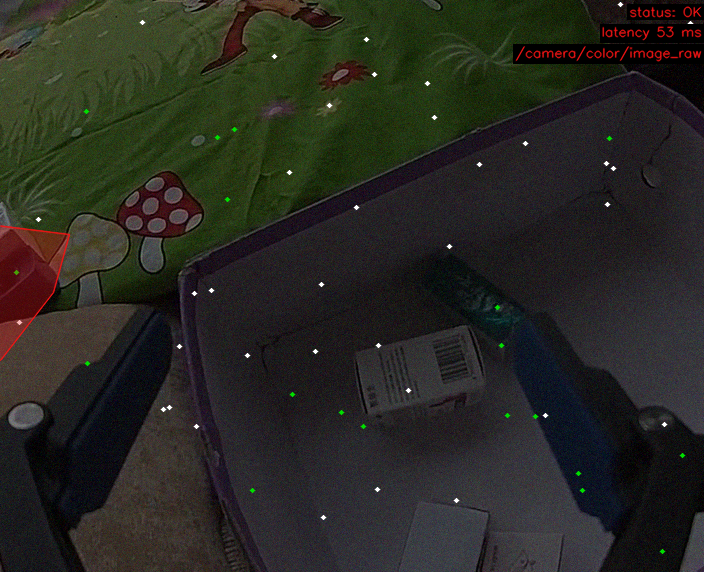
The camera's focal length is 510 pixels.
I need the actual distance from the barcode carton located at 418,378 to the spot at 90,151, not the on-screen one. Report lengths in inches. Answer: approx. 11.0 inches
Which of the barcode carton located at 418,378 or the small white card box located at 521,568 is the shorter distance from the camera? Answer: the small white card box
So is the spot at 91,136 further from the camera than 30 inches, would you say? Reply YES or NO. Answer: NO
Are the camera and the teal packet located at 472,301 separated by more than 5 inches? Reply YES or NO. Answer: YES
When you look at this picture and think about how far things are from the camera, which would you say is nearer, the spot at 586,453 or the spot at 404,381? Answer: the spot at 586,453
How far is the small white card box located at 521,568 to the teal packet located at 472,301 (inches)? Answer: approx. 6.4 inches
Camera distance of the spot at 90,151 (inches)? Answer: approx. 13.0 inches
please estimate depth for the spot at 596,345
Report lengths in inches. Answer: approx. 11.9 inches
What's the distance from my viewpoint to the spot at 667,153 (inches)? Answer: approx. 10.9 inches
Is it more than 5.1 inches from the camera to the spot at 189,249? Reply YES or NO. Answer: YES
